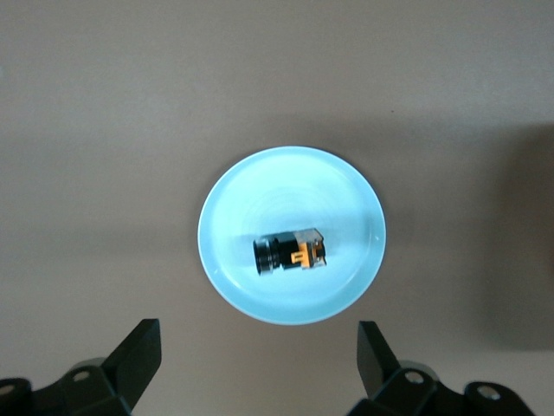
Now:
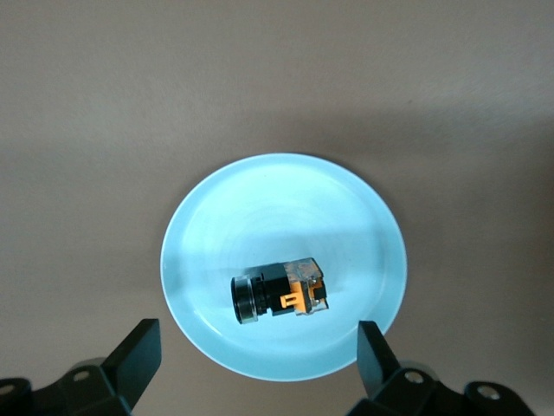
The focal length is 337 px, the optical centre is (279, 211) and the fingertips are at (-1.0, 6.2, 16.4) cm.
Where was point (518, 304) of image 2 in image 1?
[469, 270]
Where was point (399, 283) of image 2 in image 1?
[379, 251]
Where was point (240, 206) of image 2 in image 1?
[260, 186]
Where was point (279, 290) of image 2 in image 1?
[290, 249]
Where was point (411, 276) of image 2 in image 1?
[389, 245]
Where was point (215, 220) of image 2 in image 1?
[240, 197]
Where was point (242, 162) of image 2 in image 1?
[265, 152]
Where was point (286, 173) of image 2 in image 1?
[297, 162]
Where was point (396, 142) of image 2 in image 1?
[382, 141]
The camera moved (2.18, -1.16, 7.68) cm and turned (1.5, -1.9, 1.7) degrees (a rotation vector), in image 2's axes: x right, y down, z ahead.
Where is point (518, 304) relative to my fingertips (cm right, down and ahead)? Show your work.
In image 1: (469, 270)
Lens distortion: small
Without the rotation = (469, 270) rotated by (-1.5, 1.9, -1.7) degrees = (487, 274)
Parallax in x = 487 - 518 = -31 px
Pixels from centre = 487 - 279 = 208 px
Depth = (focal length × move right - pixels from centre × move ahead) / parallax = (337 × 2.18 - 208 × 7.68) / (-31) = (734.66 - 1597.44) / (-31) = -862.78 / (-31) = 27.8 cm
Right of the camera ≈ 19.9 cm
Down from the camera ≈ 7.8 cm
Offset = (right, down, depth) - fingertips = (19.9, 7.8, 27.8) - (-1.0, 6.2, 16.4) = (20.9, 1.6, 11.4) cm
Would the fingertips close on that exact spot? no
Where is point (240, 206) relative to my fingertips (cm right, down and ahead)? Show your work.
In image 1: (260, 186)
Lens distortion: small
Without the rotation = (260, 186) rotated by (-1.5, 1.9, -1.7) degrees = (271, 195)
Parallax in x = 271 - 240 = 31 px
Pixels from centre = 271 - 279 = -8 px
Depth = (focal length × move right - pixels from centre × move ahead) / parallax = (337 × 2.18 - (-8) × 7.68) / 31 = (734.66 - (-61.44)) / 31 = 796.1 / 31 = 25.7 cm
Right of the camera = (x - centre x) × depth / focal length = (240 - 279) × 25.7 / 337 = -3.0 cm
Down from the camera = (y - centre y) × depth / focal length = (206 - 211) × 25.7 / 337 = -0.4 cm
Offset = (right, down, depth) - fingertips = (-3.0, -0.4, 25.7) - (-1.0, 6.2, 16.4) = (-2.0, -6.6, 9.3) cm
Would the fingertips close on that exact spot? no
